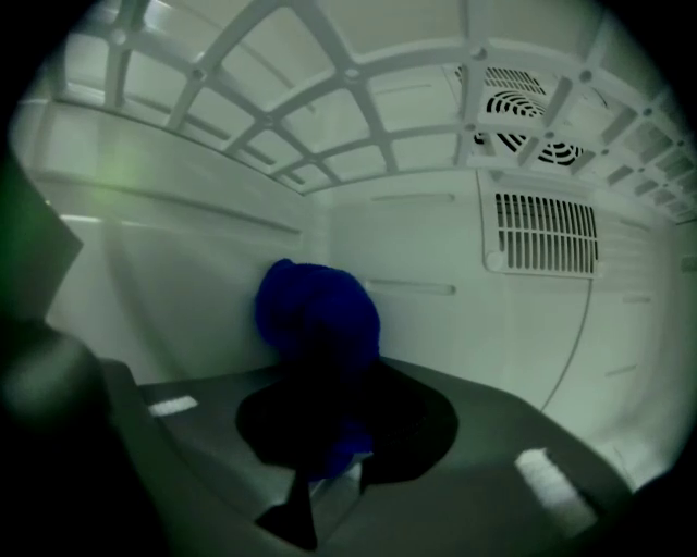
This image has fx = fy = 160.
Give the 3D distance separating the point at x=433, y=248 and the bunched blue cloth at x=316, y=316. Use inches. Estimated: 3.2 inches.
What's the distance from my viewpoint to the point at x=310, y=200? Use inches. Looks like 4.7 inches.
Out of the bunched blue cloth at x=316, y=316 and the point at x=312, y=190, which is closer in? The bunched blue cloth at x=316, y=316 is the nearer one.
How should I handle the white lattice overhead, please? Gently, without forcing or bending it.
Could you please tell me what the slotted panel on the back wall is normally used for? It normally lets air flow through.
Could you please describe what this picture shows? A wide-angle view inside a pale, enclosed compartment shows a rounded deep-blue object on a dark surface, with a white lattice overhead and slotted vents on the back wall.
